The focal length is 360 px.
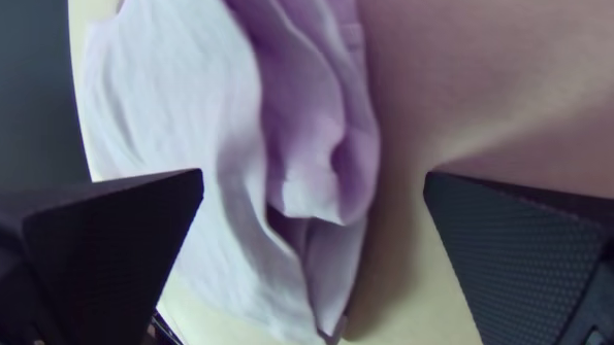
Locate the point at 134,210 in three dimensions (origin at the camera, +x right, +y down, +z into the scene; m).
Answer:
(-0.038, 0.010, 0.073)

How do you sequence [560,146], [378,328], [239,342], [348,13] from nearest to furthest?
[560,146] → [348,13] → [378,328] → [239,342]

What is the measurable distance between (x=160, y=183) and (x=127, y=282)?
2.6cm

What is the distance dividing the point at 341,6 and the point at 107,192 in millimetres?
88

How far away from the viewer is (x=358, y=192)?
115 mm

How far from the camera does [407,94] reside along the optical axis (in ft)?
0.352

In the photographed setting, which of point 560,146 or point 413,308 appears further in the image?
point 413,308

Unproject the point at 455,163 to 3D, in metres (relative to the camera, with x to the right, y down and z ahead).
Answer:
(0.046, -0.001, 0.104)

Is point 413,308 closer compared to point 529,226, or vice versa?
point 529,226

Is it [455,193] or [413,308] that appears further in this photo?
[413,308]

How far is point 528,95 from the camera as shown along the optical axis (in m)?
0.080

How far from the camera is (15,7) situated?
3.239ft

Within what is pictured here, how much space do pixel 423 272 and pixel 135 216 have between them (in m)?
0.104

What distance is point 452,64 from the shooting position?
93 millimetres

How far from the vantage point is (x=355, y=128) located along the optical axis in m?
0.110

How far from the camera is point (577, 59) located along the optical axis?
0.067m

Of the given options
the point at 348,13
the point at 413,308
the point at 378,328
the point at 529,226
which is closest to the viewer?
the point at 529,226

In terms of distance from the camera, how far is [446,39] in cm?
9.1

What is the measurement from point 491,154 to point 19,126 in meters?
1.601

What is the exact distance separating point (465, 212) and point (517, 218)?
21 millimetres

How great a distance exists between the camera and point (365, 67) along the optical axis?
4.39 inches

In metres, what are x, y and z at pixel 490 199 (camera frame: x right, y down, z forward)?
(0.040, 0.008, 0.071)

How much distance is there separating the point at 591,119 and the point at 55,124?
1597 millimetres
